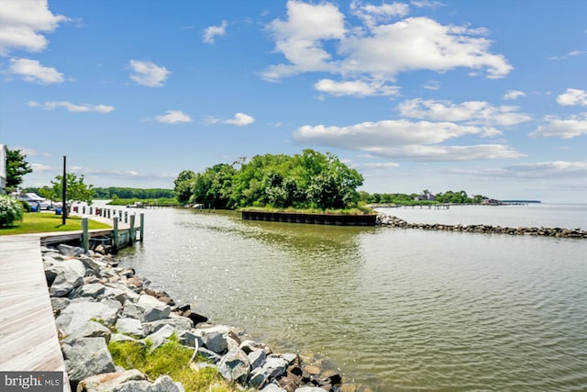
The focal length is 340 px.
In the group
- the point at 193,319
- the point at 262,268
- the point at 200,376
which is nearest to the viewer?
the point at 200,376

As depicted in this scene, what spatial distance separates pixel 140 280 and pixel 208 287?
113 inches

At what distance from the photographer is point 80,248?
1719 centimetres

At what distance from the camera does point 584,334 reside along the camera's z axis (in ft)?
31.6

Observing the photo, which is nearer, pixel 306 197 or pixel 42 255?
pixel 42 255

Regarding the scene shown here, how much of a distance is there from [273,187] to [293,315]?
53.8m

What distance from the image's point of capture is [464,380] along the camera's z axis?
705 cm

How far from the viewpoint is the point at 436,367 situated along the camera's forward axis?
7.56 meters

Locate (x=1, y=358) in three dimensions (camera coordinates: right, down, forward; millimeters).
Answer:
(-3779, 2100, 4434)

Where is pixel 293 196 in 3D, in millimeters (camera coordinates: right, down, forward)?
(-78, 157, 58500)

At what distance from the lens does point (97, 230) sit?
2191 cm

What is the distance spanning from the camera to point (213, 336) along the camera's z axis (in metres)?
6.89

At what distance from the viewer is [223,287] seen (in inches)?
550

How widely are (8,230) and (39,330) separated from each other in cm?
1686

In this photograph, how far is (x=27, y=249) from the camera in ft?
43.4

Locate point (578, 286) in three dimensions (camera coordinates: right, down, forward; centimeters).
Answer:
(1264, 403, 1521)

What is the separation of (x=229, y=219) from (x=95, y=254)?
1536 inches

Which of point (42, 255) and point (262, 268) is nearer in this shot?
point (42, 255)

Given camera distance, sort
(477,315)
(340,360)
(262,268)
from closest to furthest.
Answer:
(340,360)
(477,315)
(262,268)

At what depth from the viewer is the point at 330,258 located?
70.5 ft

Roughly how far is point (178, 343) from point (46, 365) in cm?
236

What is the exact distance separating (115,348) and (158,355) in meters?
0.69

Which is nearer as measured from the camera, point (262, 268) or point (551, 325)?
point (551, 325)
